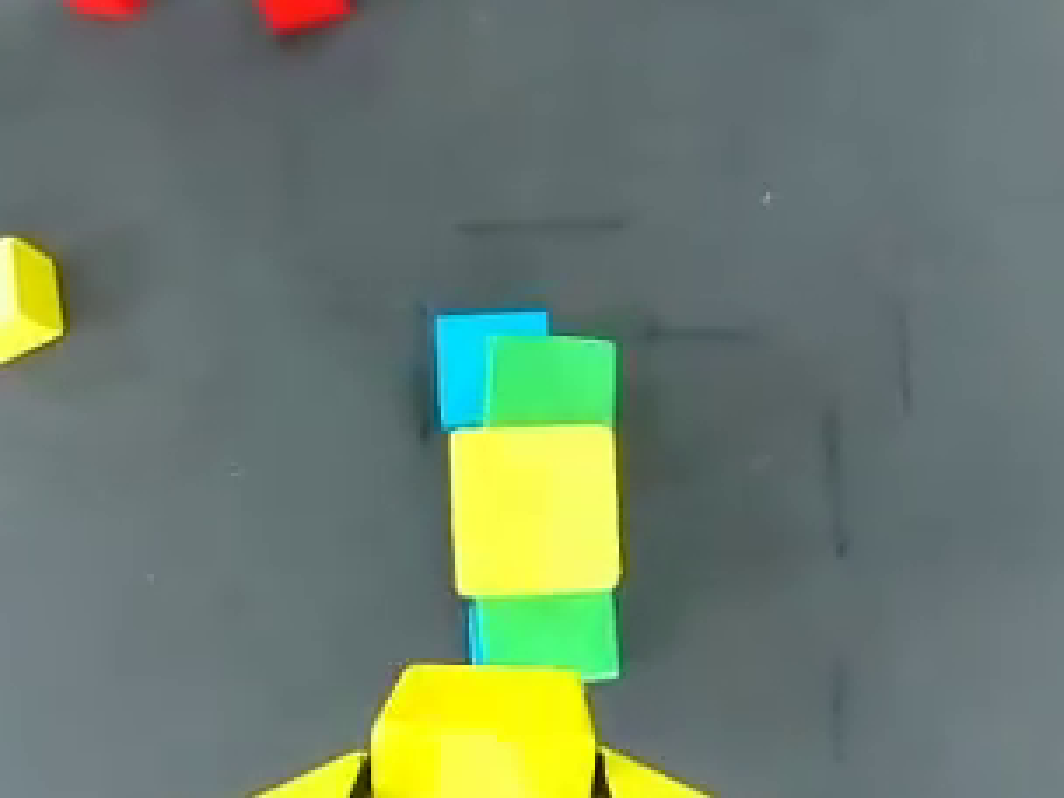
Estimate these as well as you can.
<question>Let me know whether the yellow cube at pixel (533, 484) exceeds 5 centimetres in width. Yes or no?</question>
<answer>no</answer>
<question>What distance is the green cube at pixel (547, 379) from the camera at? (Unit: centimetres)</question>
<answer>The depth of the green cube at pixel (547, 379) is 16.3 centimetres.</answer>
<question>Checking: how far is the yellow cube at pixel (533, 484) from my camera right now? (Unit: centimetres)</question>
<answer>The camera sees the yellow cube at pixel (533, 484) at a depth of 13.2 centimetres.</answer>
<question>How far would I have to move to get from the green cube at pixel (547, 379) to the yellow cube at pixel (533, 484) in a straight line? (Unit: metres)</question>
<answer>The segment joining the green cube at pixel (547, 379) and the yellow cube at pixel (533, 484) has a length of 0.040 metres.</answer>
